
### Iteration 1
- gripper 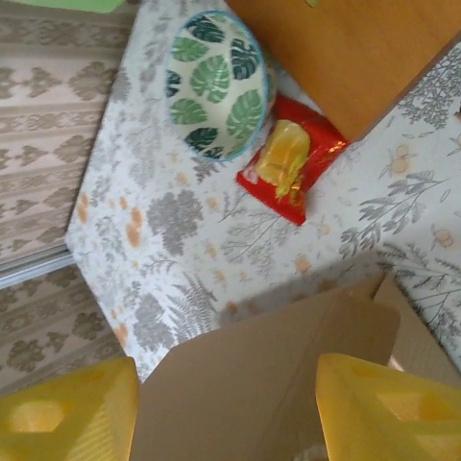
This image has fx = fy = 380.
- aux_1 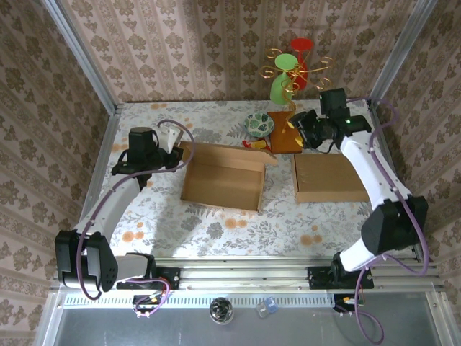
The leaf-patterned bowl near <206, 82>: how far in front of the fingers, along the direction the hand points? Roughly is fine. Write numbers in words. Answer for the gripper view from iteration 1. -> thirty-two centimetres

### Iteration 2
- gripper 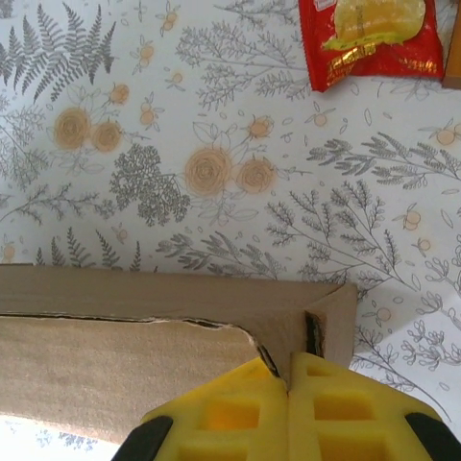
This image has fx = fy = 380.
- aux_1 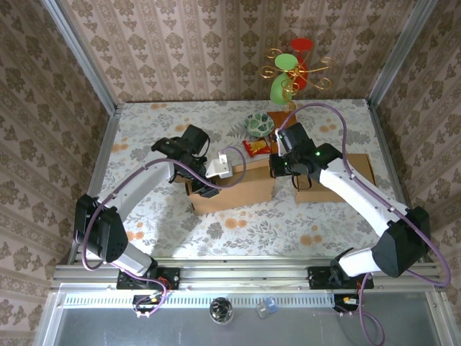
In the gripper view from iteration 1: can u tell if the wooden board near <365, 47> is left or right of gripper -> right
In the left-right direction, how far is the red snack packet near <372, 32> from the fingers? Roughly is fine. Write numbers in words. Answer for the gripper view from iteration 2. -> right: six centimetres
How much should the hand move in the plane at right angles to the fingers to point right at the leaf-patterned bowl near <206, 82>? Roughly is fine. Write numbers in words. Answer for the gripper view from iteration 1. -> left: one centimetre; up: five centimetres
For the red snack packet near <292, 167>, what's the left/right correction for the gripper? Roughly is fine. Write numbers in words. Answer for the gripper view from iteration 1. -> right: six centimetres
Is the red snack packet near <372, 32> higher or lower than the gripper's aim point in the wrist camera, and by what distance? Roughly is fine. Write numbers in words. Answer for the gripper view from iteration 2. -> up: nine centimetres
